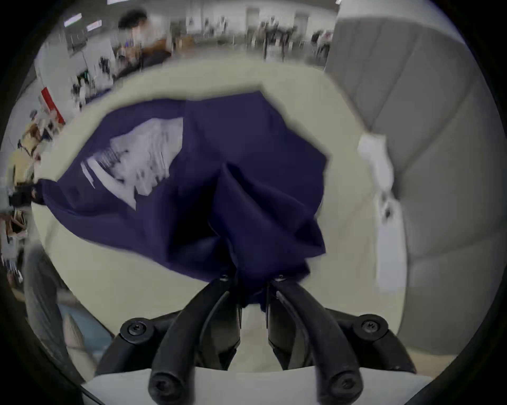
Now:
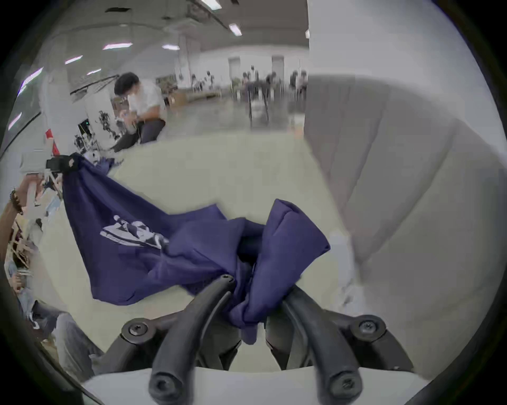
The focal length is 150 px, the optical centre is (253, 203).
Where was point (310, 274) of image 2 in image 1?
[341, 174]
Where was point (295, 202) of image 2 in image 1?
[317, 105]
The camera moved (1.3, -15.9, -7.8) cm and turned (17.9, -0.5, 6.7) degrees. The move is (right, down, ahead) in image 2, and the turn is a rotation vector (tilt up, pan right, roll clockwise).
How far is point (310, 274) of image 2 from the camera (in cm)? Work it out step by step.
In image 1: (341, 174)
Lens distortion: too large to triangulate
Depth ≈ 30.3 cm
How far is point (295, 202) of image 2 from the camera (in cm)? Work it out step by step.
In image 1: (317, 105)
Lens distortion: too large to triangulate
Depth ≈ 45.4 cm
